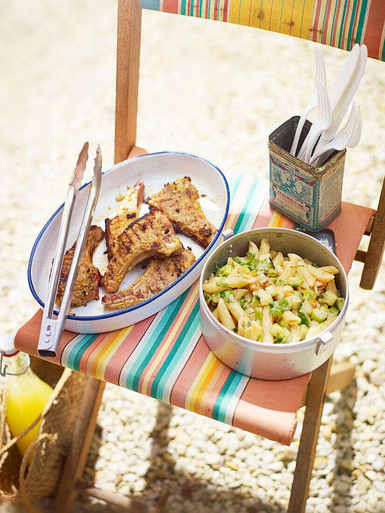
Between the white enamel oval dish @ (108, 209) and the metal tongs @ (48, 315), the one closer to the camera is the metal tongs.
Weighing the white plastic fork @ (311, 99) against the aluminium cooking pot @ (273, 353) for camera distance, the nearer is the aluminium cooking pot.
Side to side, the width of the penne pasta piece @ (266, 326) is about 1.1 cm.
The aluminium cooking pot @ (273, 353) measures 15.5 cm across.
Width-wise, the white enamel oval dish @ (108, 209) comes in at 17.9 cm.
